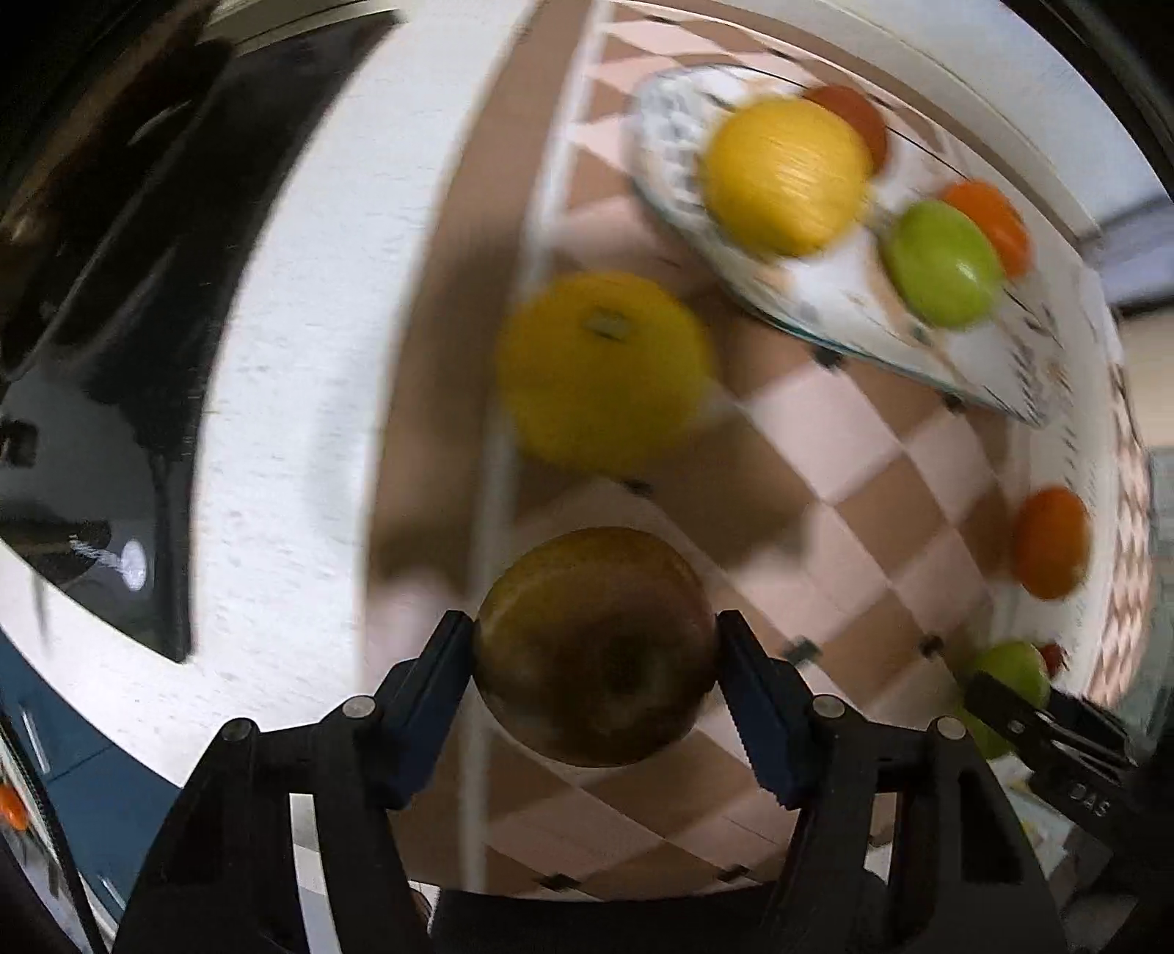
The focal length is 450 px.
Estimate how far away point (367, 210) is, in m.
0.14
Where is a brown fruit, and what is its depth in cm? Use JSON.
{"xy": [596, 637], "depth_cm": 9.0}
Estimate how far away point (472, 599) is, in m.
0.15
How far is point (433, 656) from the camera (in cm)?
8.8
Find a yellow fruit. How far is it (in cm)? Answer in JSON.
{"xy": [605, 365], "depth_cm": 9.6}
